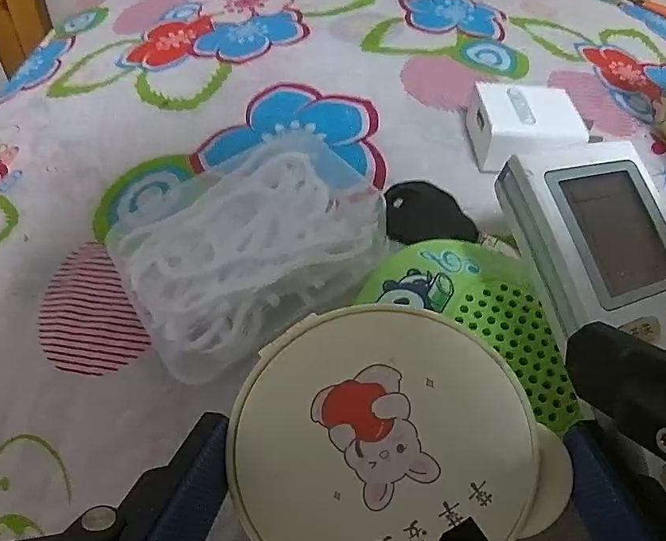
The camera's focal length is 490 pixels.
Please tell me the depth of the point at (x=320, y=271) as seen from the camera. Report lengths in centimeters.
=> Roughly 15.5 centimeters.
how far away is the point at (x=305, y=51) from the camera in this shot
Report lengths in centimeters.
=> I'd say 26.3 centimeters.
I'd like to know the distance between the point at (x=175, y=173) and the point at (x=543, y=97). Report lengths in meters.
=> Roughly 0.167 meters.
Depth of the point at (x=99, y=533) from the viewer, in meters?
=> 0.069 meters, roughly.
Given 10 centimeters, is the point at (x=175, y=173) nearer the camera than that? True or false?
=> False.
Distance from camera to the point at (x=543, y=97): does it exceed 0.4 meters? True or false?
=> False.
